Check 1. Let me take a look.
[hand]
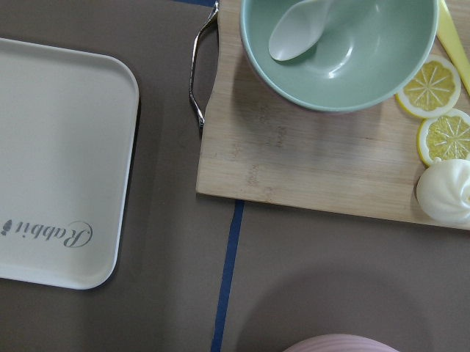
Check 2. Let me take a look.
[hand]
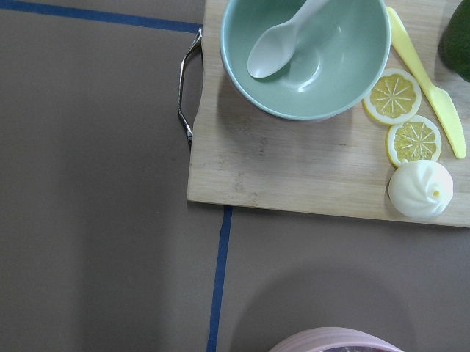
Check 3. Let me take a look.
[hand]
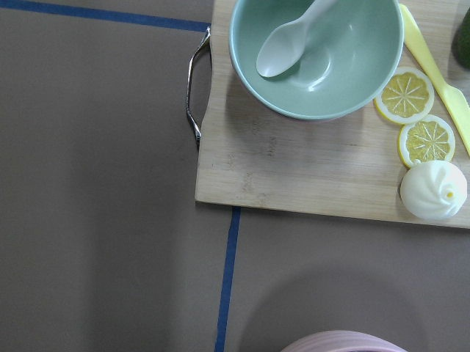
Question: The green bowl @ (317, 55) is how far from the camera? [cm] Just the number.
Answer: 31.6

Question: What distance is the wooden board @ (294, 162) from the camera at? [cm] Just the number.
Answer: 34.1

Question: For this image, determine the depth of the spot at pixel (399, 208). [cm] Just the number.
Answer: 34.4

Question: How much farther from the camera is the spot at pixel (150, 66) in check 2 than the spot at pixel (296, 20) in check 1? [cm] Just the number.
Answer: 7.8

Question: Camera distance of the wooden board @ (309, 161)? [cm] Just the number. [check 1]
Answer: 31.5

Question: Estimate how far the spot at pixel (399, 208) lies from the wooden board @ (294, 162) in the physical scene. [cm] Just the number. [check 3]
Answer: 11.7

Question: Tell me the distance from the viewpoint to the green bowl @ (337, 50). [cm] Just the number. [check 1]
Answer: 28.6

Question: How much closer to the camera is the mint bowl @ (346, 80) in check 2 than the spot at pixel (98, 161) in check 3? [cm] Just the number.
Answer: 4.7

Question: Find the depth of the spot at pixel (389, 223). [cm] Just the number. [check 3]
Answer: 35.1

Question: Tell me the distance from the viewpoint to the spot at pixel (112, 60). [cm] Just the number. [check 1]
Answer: 31.3

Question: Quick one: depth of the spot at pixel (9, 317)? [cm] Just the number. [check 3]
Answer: 34.5

